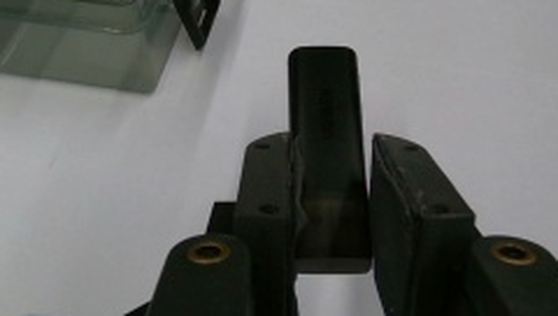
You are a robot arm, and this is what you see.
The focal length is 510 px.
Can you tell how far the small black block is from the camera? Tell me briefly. Approximately 4.1 in.
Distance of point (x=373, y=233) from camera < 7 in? yes
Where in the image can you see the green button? I can't spot any green button.
